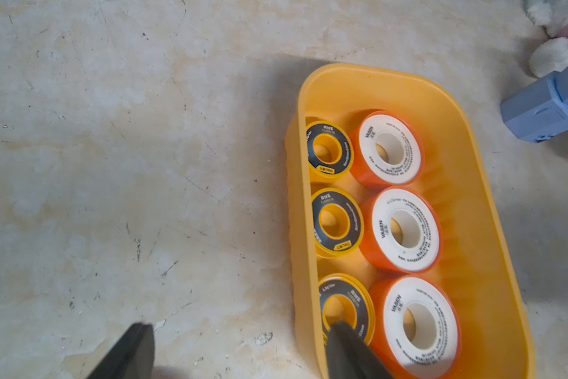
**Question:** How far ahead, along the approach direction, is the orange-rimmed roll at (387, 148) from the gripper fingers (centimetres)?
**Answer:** 19.8 centimetres.

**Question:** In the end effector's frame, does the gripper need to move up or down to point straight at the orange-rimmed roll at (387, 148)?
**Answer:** Down.

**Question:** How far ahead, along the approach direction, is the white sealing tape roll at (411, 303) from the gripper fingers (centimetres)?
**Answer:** 10.9 centimetres.

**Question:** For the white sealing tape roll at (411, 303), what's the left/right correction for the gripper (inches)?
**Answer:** 5.3 inches right.

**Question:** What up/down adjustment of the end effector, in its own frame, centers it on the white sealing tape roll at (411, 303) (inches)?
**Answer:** 4.7 inches down.

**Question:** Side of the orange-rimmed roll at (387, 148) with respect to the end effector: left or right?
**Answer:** Right.

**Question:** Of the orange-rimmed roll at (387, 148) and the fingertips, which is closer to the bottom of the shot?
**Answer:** The fingertips.

